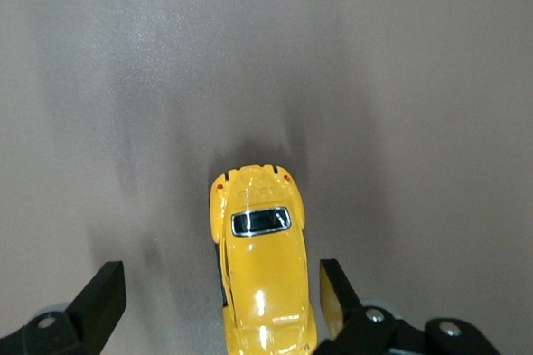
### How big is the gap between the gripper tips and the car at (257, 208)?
1.3 inches

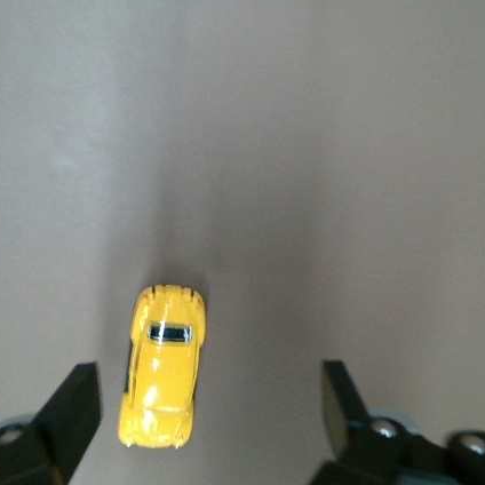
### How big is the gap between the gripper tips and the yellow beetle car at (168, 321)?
3.5 inches

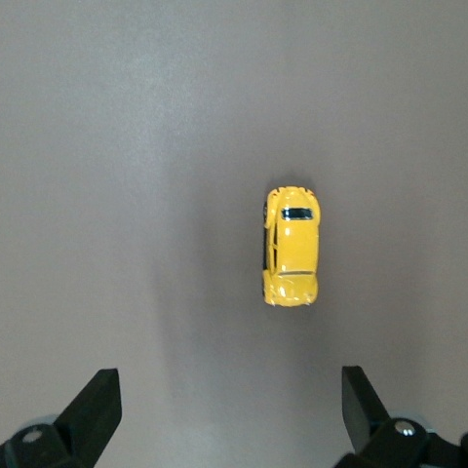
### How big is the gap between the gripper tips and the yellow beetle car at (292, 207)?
7.0 inches

